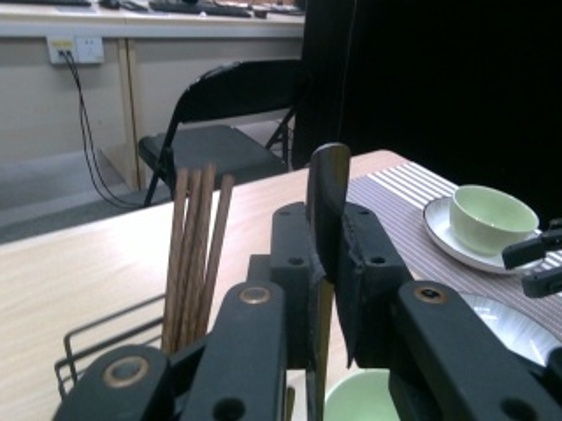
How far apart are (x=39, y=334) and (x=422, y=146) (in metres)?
1.456

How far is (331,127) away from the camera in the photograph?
1.812 metres

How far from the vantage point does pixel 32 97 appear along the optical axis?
1303 mm

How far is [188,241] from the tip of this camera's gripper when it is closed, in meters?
0.159

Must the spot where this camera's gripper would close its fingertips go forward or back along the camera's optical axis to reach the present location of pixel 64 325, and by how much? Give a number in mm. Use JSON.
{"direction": "forward", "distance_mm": 275}

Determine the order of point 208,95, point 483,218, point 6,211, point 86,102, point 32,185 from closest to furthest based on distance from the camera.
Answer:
point 483,218 → point 208,95 → point 86,102 → point 6,211 → point 32,185

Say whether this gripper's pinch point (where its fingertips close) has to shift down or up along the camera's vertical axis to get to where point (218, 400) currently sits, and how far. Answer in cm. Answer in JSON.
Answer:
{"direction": "down", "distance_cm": 1.7}

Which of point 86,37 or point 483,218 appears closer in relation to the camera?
point 483,218

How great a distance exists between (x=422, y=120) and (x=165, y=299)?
4.797ft

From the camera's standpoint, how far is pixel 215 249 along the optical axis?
24.7 cm

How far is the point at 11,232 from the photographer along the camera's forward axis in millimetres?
1439

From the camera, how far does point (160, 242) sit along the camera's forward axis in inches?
20.21

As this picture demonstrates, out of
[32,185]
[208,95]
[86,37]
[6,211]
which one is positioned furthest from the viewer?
[32,185]

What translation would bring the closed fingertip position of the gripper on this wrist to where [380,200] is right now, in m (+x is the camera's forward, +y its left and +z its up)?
(0.563, -0.166, 0.025)

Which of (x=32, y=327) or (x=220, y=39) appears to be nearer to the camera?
(x=32, y=327)

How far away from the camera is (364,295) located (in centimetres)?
7.6

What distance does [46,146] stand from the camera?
1.412m

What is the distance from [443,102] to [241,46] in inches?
35.55

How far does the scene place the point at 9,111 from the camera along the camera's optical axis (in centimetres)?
128.8

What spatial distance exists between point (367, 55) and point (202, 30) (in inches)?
27.37

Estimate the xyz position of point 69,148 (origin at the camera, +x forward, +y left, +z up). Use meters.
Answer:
(1.466, 0.813, 0.240)

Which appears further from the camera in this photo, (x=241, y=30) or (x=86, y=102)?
(x=241, y=30)

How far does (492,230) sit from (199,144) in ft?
3.258

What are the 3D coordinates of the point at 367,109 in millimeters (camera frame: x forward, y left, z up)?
(1687, -387, 449)

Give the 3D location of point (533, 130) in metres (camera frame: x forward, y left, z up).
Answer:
(1.208, -0.812, 0.258)

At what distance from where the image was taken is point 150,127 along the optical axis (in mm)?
1641

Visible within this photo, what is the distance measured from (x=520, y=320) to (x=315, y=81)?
1422mm
